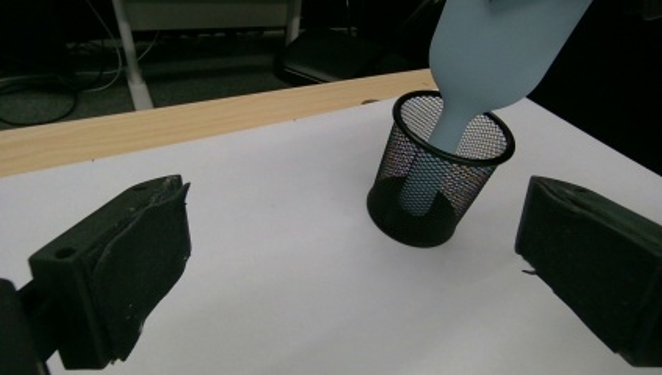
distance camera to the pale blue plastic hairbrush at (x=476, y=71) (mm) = 209
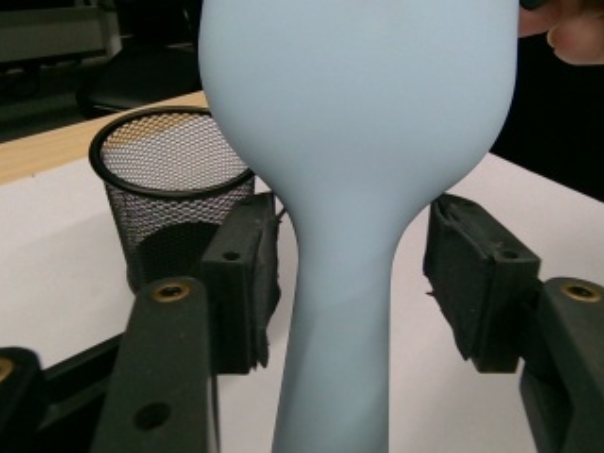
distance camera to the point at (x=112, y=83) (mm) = 983
